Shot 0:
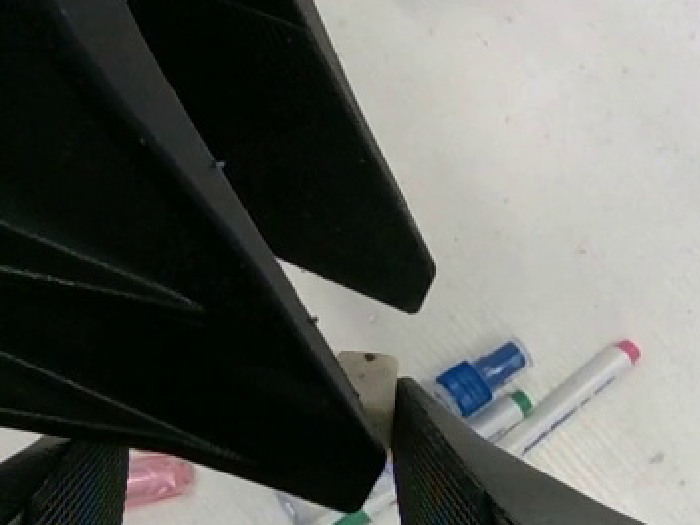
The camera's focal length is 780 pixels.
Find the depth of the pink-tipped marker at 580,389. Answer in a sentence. Along the camera's viewing axis, the pink-tipped marker at 580,389 is 36.7 centimeters out.
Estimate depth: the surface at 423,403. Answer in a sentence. The camera sees the surface at 423,403 at a depth of 12.7 centimeters.
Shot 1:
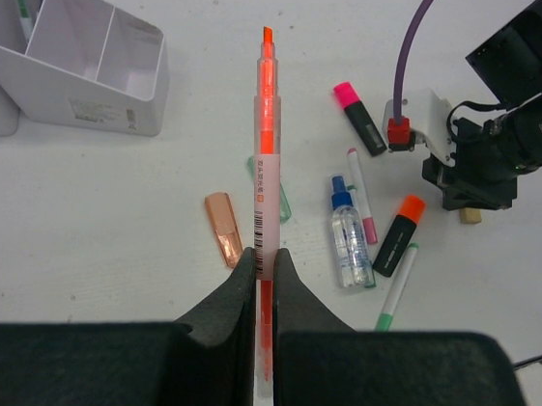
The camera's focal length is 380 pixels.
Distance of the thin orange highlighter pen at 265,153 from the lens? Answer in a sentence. The scene depth at the thin orange highlighter pen at 265,153 is 13.3 centimeters.
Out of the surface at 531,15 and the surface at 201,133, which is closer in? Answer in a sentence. Between the surface at 201,133 and the surface at 531,15, the nearer to the camera turns out to be the surface at 531,15.
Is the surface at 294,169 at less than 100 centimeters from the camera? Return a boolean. true
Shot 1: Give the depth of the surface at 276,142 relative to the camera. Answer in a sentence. The camera sees the surface at 276,142 at a depth of 13.4 centimeters.
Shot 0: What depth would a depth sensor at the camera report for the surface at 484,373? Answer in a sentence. The estimated depth of the surface at 484,373 from the camera is 35.9 centimeters.
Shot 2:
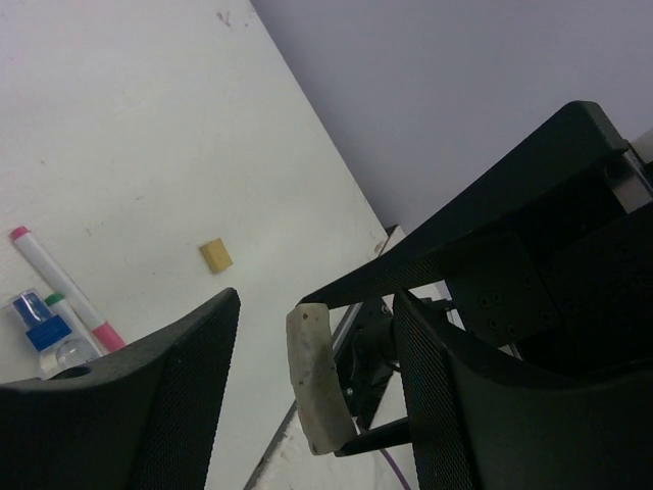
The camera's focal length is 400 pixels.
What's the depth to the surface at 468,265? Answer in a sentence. The surface at 468,265 is at a depth of 17.6 centimeters.
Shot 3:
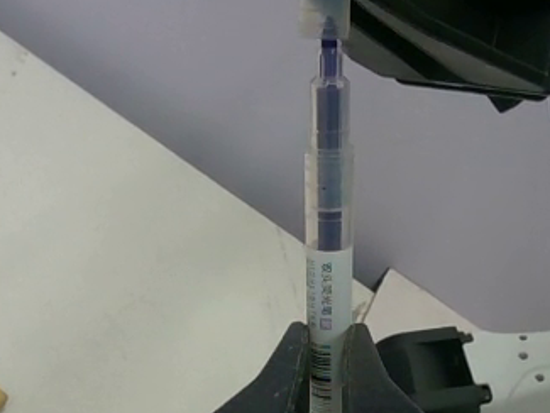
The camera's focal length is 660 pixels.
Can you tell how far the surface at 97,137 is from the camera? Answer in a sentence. The surface at 97,137 has a depth from the camera of 69.0 centimeters.
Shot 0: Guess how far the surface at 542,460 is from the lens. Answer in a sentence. The z-distance from the camera to the surface at 542,460 is 36.8 centimeters.
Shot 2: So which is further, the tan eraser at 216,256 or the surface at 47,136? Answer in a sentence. Comparing the surface at 47,136 and the tan eraser at 216,256, the more distant object is the tan eraser at 216,256.
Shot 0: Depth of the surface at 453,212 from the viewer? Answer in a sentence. Looking through the camera, the surface at 453,212 is about 40.0 centimeters away.
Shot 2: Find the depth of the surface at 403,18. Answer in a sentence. The distance between the lens and the surface at 403,18 is 60.8 centimeters.
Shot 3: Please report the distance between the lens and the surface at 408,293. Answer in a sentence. The image puts the surface at 408,293 at a depth of 71.4 centimeters.
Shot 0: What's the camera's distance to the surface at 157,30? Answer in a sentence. The distance between the lens and the surface at 157,30 is 15.3 centimeters.
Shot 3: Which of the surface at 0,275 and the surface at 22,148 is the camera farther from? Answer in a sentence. Checking the surface at 0,275 against the surface at 22,148, the farther from the camera turns out to be the surface at 22,148.
